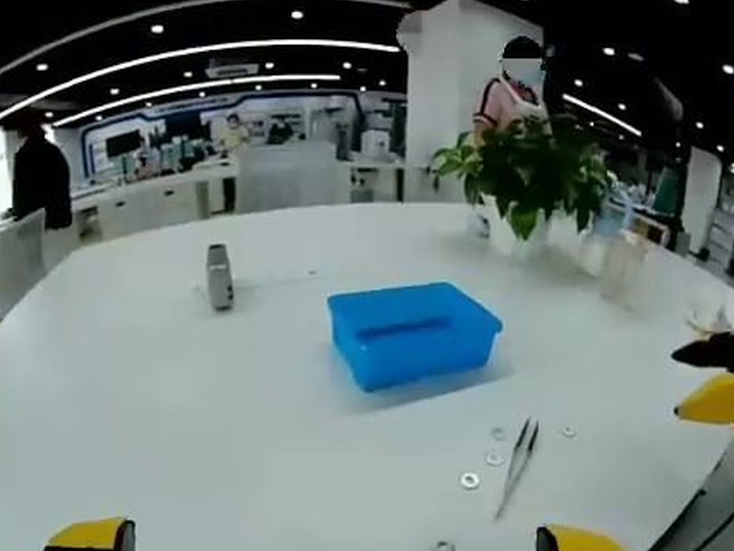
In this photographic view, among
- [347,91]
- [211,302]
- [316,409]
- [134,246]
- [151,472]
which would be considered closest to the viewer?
[151,472]

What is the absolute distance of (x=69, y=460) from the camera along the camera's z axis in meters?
0.219

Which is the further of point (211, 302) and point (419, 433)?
point (211, 302)

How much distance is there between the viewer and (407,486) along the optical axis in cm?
24.3

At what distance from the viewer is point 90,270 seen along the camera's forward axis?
65.5 cm

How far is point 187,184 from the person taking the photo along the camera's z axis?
2373 mm

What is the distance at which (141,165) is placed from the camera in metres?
4.049

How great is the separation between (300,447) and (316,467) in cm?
2.6

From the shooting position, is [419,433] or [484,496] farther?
[419,433]

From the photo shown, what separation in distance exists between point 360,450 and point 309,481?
0.053m

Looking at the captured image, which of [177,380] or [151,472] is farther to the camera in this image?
[177,380]

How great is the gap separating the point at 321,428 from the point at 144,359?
247 millimetres

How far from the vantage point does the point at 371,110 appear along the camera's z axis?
4.928 meters

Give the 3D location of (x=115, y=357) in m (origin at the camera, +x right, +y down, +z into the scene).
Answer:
(-0.319, 0.090, 0.372)

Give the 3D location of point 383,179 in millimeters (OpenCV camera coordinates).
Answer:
(184, -1043, 3824)

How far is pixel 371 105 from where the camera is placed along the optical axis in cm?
493.4

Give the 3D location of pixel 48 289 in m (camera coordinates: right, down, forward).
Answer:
(-0.697, -0.014, 0.576)

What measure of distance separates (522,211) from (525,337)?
12.67 inches

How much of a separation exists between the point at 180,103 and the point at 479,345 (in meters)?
5.540

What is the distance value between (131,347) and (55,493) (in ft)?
0.756

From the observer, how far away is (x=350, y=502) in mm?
228

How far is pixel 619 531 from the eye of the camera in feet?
0.616

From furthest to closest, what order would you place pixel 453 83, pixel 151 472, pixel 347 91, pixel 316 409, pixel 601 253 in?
1. pixel 347 91
2. pixel 453 83
3. pixel 601 253
4. pixel 316 409
5. pixel 151 472
